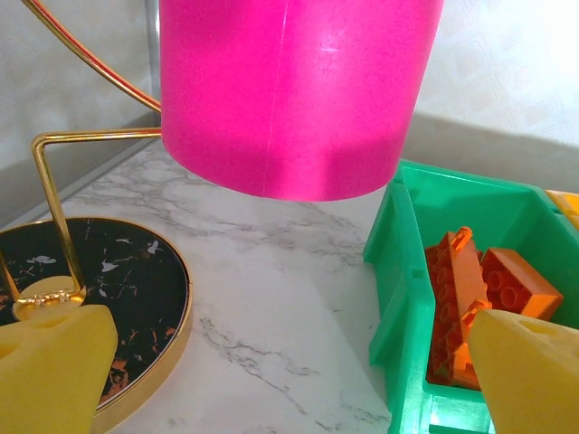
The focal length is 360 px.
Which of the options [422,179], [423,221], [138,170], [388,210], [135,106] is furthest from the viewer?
[135,106]

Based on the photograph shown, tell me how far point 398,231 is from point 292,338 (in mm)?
95

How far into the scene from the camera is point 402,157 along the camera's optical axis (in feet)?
1.586

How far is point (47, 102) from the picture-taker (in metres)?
0.348

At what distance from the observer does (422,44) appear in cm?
9.4

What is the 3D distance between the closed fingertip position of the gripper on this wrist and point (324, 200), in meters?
0.035

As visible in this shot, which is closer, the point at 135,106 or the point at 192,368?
the point at 192,368

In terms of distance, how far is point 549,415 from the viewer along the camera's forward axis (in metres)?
0.067

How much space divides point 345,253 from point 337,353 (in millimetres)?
95

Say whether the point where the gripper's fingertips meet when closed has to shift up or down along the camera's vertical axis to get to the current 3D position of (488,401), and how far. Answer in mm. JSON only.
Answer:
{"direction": "down", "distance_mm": 17}

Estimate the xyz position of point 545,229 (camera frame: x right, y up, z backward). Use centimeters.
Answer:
(17.4, -0.9, -23.6)

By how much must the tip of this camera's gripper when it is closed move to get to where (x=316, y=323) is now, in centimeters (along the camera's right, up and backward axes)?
(1.8, -4.3, -14.2)

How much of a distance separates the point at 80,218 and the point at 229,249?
110 mm

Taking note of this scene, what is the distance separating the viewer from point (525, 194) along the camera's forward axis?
261 mm

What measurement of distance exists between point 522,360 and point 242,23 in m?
0.095

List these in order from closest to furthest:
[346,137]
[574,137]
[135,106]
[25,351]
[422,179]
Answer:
[25,351], [346,137], [422,179], [574,137], [135,106]

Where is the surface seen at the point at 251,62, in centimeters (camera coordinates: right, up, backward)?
(-0.9, 3.5, -8.1)

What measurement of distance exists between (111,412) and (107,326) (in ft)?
0.344

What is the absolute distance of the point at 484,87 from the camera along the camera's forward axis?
0.408 meters

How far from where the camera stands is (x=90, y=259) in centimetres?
22.7

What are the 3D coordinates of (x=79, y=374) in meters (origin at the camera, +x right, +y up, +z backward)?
(-0.048, -0.037, -0.081)

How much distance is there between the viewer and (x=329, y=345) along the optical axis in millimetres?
225

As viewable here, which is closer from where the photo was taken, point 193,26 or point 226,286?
point 193,26

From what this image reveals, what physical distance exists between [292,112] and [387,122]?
29 mm

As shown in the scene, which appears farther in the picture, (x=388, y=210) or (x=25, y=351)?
(x=388, y=210)

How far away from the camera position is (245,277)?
26.2 centimetres

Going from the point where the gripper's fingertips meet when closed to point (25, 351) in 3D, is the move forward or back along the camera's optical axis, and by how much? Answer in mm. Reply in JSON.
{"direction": "back", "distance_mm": 27}
